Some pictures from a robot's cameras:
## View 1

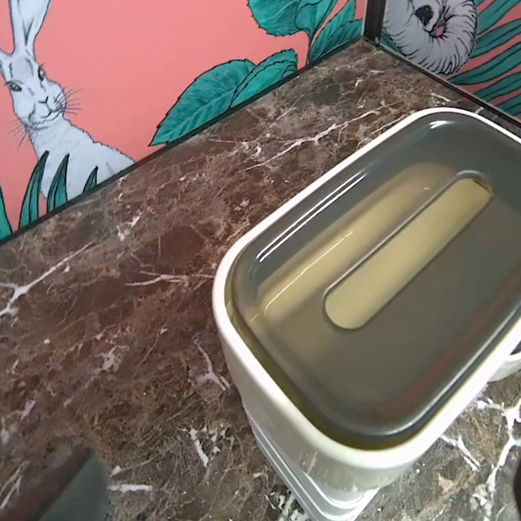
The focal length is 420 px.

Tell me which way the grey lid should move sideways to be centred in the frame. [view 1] left
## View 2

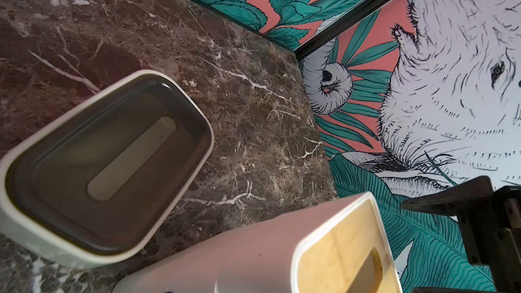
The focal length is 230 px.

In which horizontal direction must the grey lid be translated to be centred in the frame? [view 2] right
